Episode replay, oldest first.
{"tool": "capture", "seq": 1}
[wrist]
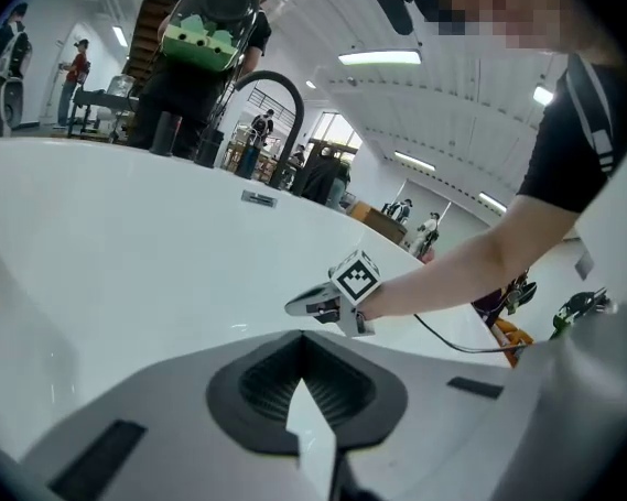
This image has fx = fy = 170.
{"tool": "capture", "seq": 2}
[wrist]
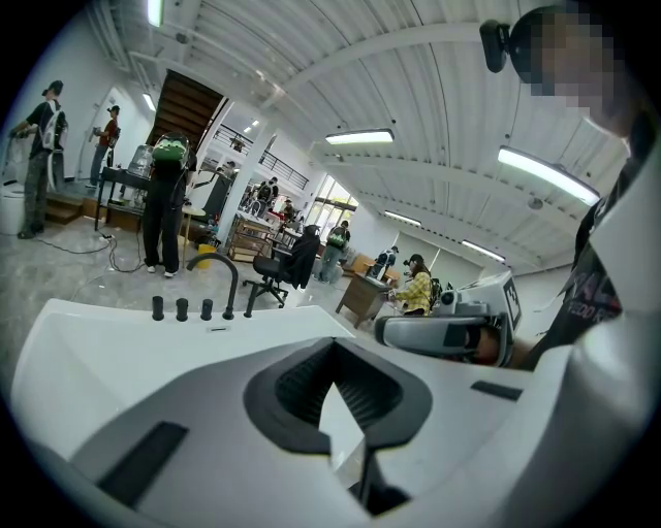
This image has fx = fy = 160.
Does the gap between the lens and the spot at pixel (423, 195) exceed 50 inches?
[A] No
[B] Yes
B
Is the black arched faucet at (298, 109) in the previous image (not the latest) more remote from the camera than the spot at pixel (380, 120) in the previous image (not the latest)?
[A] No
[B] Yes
A
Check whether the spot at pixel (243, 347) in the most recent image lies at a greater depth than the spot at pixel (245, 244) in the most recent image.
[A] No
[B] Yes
A
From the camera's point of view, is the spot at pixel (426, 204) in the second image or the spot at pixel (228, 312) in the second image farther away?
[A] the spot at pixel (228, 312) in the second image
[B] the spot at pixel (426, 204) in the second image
B
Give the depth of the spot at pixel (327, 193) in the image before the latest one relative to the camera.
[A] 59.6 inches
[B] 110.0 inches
A
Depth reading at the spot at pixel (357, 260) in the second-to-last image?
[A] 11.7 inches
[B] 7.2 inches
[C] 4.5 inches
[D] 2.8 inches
A
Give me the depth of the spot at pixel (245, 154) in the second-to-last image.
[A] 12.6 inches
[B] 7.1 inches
A
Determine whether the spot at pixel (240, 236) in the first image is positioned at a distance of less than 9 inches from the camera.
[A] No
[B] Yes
A
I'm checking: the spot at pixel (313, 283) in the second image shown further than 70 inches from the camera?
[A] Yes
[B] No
A
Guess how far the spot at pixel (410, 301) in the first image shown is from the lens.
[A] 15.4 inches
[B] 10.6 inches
B
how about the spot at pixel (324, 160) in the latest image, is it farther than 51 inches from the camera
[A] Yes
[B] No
A
